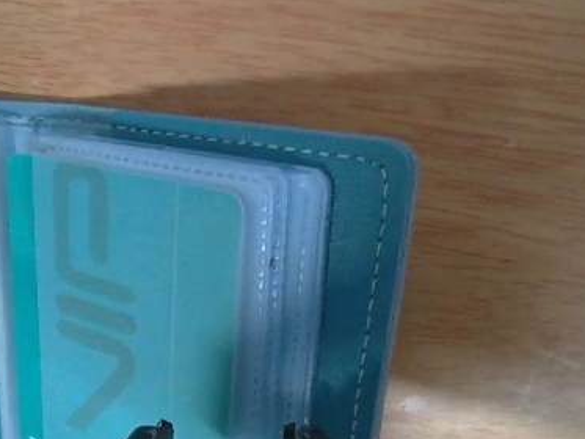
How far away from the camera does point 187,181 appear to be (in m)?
0.103

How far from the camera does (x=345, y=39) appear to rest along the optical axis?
112 millimetres

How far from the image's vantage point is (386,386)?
0.117 m

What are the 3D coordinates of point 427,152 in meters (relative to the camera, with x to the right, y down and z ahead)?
(0.024, -0.012, 0.113)

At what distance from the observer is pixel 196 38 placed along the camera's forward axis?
0.382 feet

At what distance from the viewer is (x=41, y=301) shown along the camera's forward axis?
11.9 centimetres

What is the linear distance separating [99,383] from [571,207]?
9.2 cm

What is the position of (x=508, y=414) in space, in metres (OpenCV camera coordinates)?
(0.041, 0.037, 0.121)

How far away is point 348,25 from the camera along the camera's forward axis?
0.111 m

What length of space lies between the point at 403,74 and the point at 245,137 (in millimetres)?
30

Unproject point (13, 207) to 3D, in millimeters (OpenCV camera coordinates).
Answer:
(-56, -2, 119)

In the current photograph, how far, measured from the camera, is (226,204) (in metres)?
0.101

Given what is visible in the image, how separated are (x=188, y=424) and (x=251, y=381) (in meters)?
0.016

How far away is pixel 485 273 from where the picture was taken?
116mm

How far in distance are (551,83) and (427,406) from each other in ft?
0.209

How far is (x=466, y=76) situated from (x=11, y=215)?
9.0cm

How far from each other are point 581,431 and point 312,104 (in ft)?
0.258

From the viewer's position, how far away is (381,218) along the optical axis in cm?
10.8
